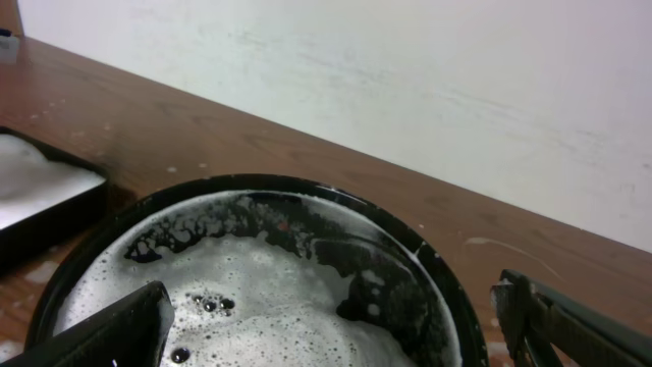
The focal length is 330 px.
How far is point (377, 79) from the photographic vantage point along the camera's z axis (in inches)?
22.38

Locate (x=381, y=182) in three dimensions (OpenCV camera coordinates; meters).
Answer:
(0.097, 0.001, 0.547)

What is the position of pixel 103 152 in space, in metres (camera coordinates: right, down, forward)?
(-0.302, -0.041, 0.450)

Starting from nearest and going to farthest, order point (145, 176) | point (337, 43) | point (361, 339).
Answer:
point (361, 339), point (145, 176), point (337, 43)

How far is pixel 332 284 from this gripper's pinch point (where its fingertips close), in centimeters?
24.3

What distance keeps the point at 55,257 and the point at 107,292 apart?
70mm

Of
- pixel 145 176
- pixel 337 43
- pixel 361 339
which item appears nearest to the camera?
pixel 361 339

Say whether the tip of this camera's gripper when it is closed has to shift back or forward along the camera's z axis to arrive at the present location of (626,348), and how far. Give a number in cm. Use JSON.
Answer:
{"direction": "back", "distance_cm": 3.8}

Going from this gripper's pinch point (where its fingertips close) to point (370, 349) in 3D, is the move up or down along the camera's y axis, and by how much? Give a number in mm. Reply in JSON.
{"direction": "down", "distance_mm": 105}

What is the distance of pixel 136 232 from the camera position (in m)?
0.331

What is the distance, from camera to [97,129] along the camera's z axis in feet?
1.632

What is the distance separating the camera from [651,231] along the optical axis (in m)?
0.524

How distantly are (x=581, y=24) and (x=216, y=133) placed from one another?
0.571m

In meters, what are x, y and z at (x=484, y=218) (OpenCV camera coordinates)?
(0.253, 0.057, 0.517)

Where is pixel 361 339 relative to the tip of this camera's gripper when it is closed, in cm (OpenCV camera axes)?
(3.3, 10.0, 18.7)

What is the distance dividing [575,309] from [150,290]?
0.101 meters

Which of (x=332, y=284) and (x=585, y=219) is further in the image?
(x=585, y=219)

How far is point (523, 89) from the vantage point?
0.506m

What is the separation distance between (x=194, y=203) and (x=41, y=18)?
75.5cm

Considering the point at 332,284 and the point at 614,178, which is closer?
the point at 332,284

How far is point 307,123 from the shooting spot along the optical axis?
64.8 cm

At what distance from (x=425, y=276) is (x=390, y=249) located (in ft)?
0.163

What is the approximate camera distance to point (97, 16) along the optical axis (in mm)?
714

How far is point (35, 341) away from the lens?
0.223 metres

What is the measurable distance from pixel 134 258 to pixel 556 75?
0.598m

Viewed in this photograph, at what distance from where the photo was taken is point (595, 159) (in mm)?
511

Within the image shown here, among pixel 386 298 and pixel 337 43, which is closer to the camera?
pixel 386 298
